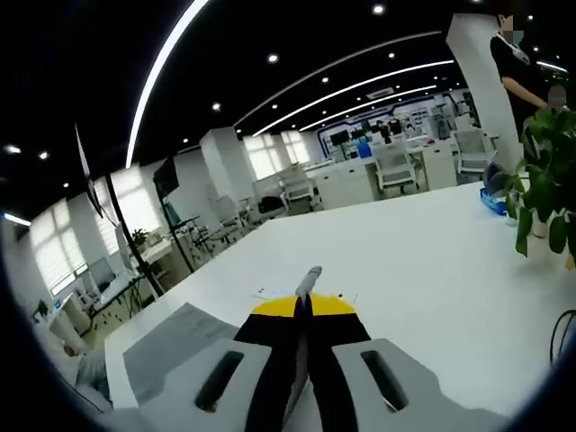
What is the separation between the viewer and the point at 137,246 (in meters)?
2.213

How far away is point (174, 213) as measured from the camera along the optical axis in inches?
65.33

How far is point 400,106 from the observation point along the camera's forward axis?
16.540 ft

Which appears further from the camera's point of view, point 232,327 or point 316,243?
point 316,243

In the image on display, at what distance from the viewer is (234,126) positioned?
4.591m

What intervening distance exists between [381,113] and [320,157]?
103.68 inches

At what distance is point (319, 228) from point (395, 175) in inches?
74.79

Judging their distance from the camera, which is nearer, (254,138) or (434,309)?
(434,309)

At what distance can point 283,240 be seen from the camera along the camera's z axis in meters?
0.797

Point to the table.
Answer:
(423,270)

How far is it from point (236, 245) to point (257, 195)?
2.164 m

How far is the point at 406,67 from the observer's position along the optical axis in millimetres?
3036

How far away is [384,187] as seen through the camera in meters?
2.326

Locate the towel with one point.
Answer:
(166, 351)

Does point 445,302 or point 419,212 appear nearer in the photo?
point 445,302

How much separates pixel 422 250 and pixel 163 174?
85.58 inches

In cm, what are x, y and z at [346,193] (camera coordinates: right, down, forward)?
(67.9, -23.1, 264.7)

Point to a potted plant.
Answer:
(544, 171)

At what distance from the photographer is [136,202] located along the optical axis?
10.929 ft

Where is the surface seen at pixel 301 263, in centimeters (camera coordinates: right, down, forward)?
(1.2, 16.0, 56.1)
